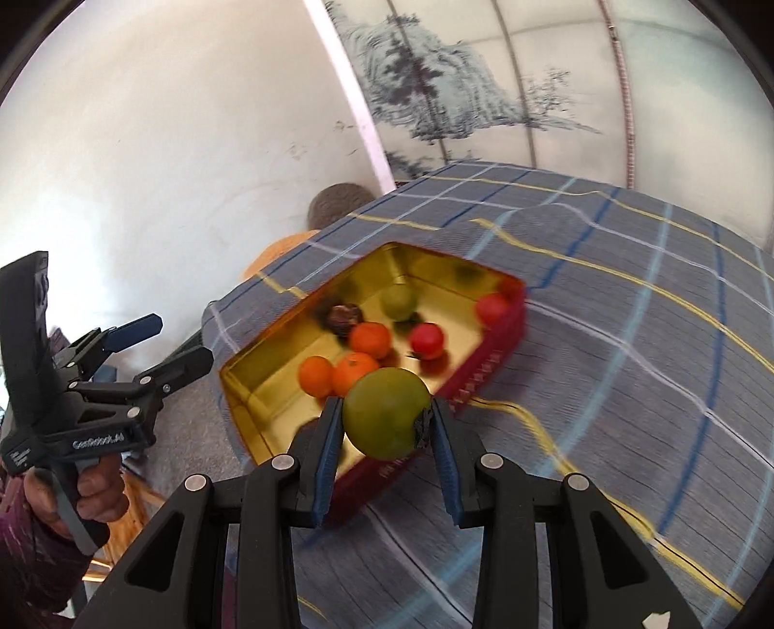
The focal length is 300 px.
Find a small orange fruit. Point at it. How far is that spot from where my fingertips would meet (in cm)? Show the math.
Where the fingertips would meet: pixel (387, 411), depth ≈ 12.9 cm
Small orange fruit: pixel (369, 337), depth ≈ 25.2 cm
Ahead = object depth - fingertip depth = 25.2 - 12.9 = 12.3 cm
Right of the fingertips ≈ -1.5 cm
Down from the fingertips ≈ -2.9 cm
Total distance = √(ahead² + right² + down²) = √(12.3² + (-1.5)² + (-2.9)²) = 12.7 cm
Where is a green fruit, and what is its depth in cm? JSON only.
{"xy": [382, 405], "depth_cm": 10.3}
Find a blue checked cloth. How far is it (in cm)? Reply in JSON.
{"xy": [638, 381], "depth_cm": 16.3}
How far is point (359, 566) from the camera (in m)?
0.116
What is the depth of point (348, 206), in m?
1.641
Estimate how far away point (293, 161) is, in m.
1.437
